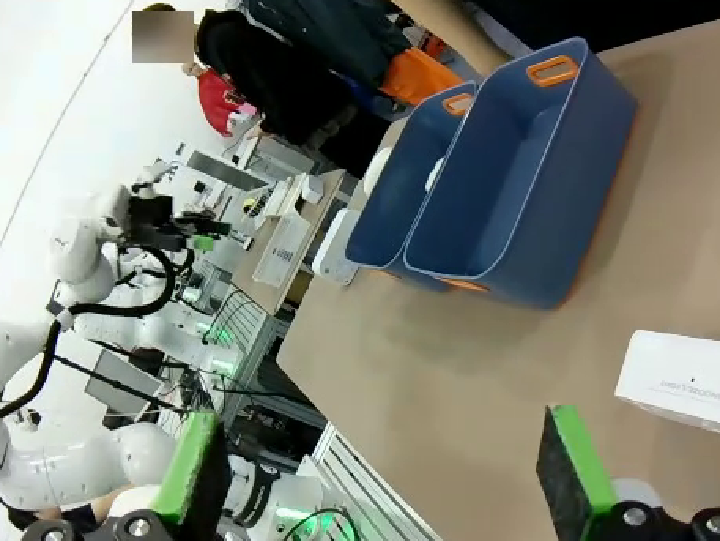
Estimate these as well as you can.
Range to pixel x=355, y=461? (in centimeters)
I'd estimate 105.2 centimeters.
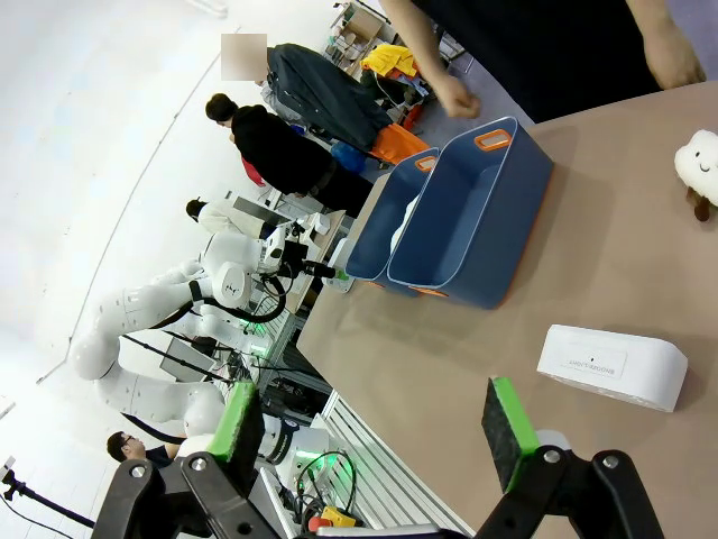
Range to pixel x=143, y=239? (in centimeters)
I'd estimate 412.2 centimeters.
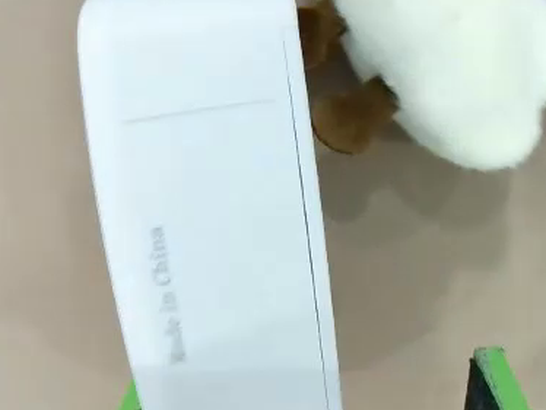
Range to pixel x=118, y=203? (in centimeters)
I'd estimate 10.8 centimeters.
